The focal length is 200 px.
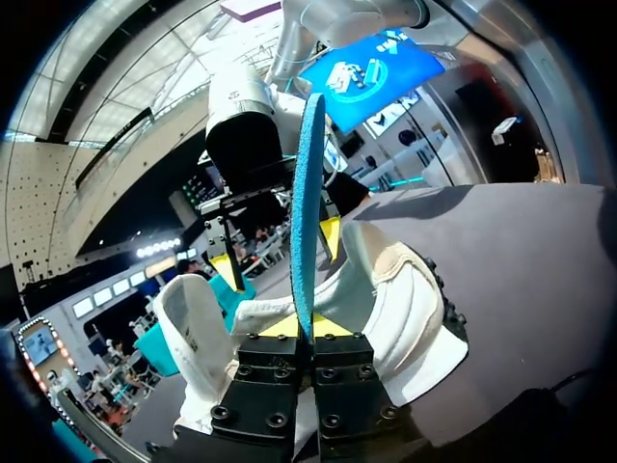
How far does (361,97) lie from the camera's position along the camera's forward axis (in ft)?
3.995

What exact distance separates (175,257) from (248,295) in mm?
5507

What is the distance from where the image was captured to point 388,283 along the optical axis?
10.9cm

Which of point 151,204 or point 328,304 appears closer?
point 328,304

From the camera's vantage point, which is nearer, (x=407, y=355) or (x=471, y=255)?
(x=407, y=355)

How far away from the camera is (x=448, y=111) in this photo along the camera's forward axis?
107.3 cm

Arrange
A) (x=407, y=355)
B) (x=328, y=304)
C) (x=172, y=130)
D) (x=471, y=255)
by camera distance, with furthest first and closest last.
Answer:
(x=172, y=130) → (x=471, y=255) → (x=328, y=304) → (x=407, y=355)

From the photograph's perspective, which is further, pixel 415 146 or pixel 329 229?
pixel 415 146

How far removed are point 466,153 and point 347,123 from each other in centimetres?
106.5

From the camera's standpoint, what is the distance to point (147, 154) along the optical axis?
4.095m

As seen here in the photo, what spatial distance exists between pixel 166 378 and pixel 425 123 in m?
3.824

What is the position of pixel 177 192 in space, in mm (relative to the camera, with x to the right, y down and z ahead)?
(-3700, -1264, 4932)

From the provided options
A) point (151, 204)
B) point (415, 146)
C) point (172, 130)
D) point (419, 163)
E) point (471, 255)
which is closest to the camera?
point (471, 255)

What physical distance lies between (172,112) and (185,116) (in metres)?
0.523

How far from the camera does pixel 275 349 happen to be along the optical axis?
0.244ft

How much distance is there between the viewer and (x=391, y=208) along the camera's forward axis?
56.0 cm

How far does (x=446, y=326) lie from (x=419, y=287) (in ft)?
0.144

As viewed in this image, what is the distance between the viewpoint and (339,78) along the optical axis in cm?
119.6

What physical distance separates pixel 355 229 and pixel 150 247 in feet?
21.455

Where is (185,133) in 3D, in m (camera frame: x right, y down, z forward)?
(-3.279, -2.786, 4.305)

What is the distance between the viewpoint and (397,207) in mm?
527

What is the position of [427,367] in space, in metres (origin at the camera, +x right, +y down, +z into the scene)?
(0.080, 0.087, 0.096)

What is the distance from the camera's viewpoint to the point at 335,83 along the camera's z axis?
1226 millimetres
